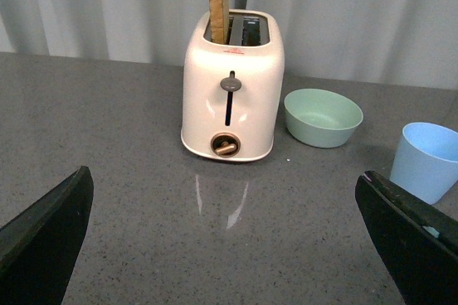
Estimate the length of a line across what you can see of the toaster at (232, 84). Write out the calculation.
Physical size ≈ 12.0 cm
Edges: (183, 79), (280, 90)
Size in the image = √((280 - 183)² + (90 - 79)²) = 98 px
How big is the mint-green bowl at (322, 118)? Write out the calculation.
Physical size ≈ 11.0 cm
Edges: (286, 111), (357, 126)
Size in the image = √((357 - 286)² + (126 - 111)²) = 73 px
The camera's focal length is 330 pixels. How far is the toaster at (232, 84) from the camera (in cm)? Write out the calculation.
Distance = focal length × physical size / size in the image = 330 × 12.0 / 98 = 40.4 cm
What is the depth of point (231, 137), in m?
0.420
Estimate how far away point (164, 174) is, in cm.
44.5
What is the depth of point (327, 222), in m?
0.382
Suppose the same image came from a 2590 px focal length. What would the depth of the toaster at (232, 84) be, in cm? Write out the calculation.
Distance = focal length × physical size / size in the image = 2590 × 12.0 / 98 = 317.1 cm
